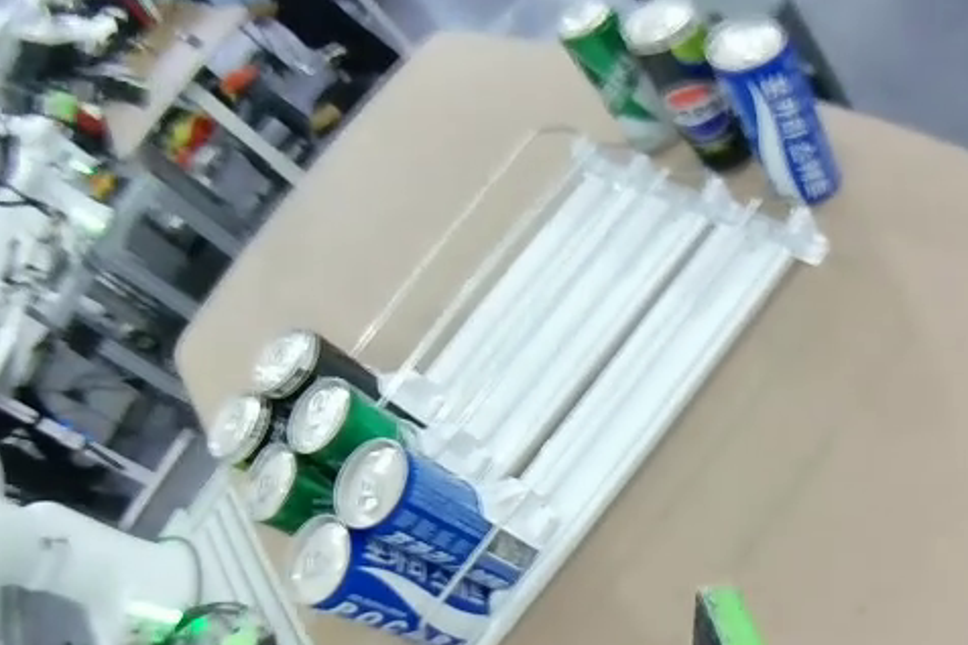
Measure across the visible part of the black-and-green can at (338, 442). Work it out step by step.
True span: about 5.1 cm
Edge pixels: (321, 469), (367, 399)
Span in pixels = sqrt((367 - 321)^2 + (469 - 399)^2) = 84 px
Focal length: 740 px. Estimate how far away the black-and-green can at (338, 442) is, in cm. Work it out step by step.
Depth = focal length * true span / span in pixels = 740 * 5.1 / 84 = 44.9 cm
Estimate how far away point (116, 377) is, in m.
2.903
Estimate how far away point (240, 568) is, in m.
0.893
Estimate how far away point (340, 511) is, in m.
0.392
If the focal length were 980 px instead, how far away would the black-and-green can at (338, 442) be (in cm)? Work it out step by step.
Depth = focal length * true span / span in pixels = 980 * 5.1 / 84 = 59.5 cm
